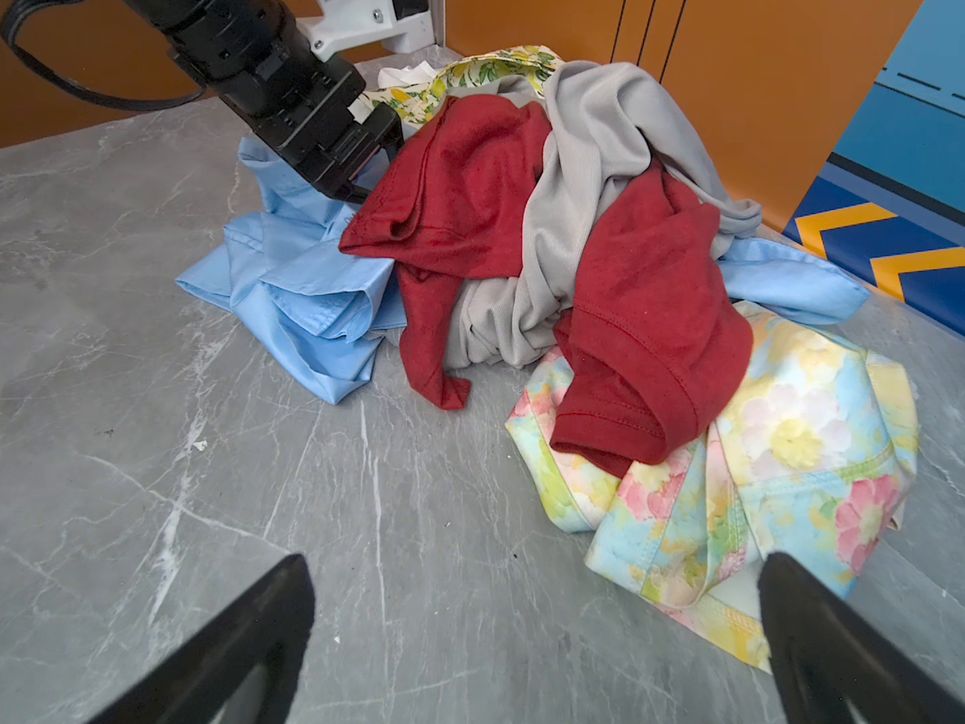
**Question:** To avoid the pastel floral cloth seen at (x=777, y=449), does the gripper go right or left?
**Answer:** left

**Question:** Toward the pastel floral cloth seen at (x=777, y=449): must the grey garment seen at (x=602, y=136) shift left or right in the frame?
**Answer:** right

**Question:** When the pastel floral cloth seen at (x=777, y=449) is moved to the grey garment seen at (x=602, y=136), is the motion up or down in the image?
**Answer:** up

